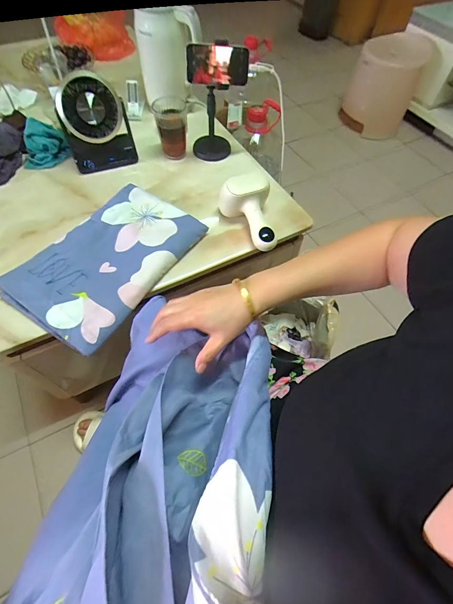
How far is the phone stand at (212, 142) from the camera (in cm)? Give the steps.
Edge pixels: (207, 85), (225, 158)
Physical span: about 20.0 cm
Span in the image = sqrt((225 - 207)^2 + (158 - 85)^2) = 75 px
Focal length: about 300 px
Depth = focal length * physical span / span in the image = 300 * 20.0 / 75 = 80.0 cm
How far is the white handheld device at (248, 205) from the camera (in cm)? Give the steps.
Edge pixels: (259, 173), (259, 251)
Physical span: about 17.9 cm
Span in the image = 251 - 173 = 78 px
Depth = focal length * physical span / span in the image = 300 * 17.9 / 78 = 68.8 cm
